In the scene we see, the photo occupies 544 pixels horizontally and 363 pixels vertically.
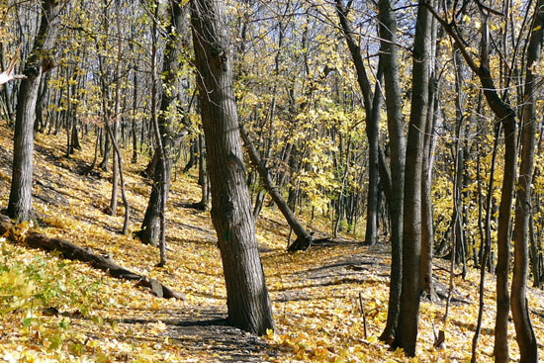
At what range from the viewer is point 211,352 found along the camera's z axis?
5.71 m

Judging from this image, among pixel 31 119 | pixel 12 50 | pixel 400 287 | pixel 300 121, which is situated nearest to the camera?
pixel 400 287

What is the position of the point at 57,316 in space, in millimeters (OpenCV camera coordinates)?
(-2424, 1523, 5895)

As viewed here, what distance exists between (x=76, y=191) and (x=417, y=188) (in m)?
13.1

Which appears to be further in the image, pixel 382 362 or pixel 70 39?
pixel 70 39

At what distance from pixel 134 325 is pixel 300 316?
119 inches

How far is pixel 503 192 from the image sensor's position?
5.81 meters

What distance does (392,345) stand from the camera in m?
7.16

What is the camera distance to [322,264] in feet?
44.8

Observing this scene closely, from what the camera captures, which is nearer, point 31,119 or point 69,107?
point 31,119

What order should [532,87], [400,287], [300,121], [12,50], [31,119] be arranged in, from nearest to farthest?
[532,87]
[400,287]
[31,119]
[300,121]
[12,50]

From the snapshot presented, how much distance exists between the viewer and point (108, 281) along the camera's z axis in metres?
8.82

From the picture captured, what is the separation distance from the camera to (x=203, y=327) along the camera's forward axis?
656 cm

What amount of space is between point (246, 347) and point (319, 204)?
14.1 m

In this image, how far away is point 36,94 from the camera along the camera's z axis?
11.2 metres

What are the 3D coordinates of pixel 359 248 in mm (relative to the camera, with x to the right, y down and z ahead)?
(2568, 1982, 15714)

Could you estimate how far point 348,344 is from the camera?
7107 millimetres

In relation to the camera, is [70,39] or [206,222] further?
[206,222]

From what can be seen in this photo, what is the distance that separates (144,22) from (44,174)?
1179cm

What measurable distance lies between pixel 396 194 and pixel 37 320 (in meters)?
5.41

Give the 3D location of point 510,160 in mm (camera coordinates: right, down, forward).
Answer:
(2484, -216, 5628)

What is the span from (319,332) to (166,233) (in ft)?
32.7

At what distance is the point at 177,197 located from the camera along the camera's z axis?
23436mm
